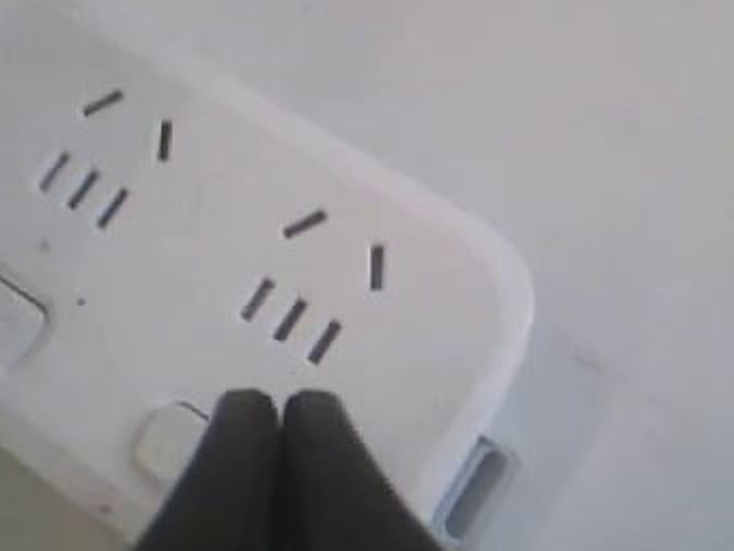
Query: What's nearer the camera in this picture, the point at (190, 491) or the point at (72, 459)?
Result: point at (190, 491)
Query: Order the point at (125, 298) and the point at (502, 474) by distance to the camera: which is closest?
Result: point at (125, 298)
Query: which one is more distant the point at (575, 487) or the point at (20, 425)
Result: point at (575, 487)
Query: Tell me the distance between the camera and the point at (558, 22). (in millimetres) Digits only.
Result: 212
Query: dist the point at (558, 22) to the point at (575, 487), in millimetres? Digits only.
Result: 90
